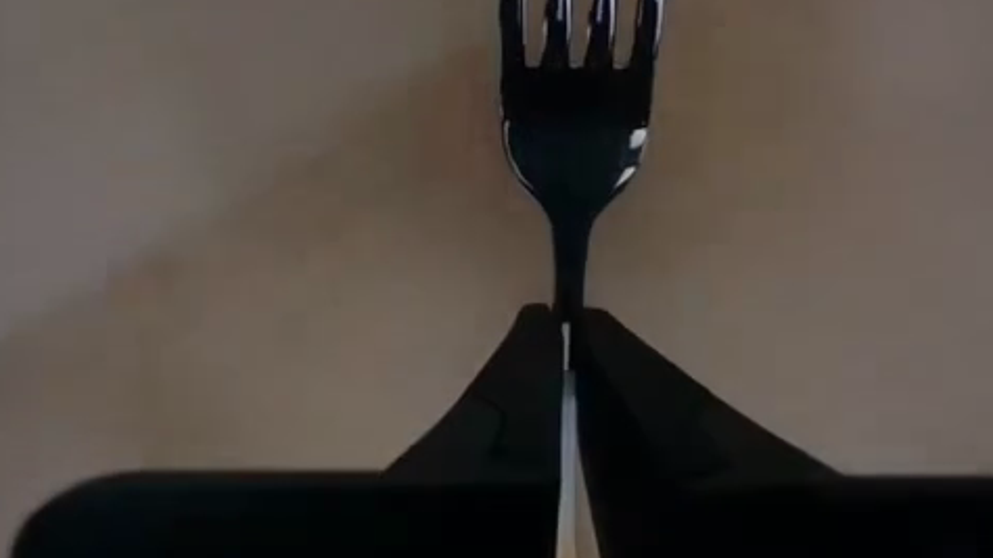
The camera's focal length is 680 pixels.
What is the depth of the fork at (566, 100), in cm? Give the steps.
Real size ≈ 2.2 cm
Edge pixels: (501, 96), (649, 107)
Size in pixels = √((649 - 501)² + (107 - 96)²) = 148 px
Distance = focal length × real size / size in pixels = 680 × 2.2 / 148 = 10.1 cm
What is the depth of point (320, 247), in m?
0.12
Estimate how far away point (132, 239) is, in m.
0.11
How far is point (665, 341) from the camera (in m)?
0.13
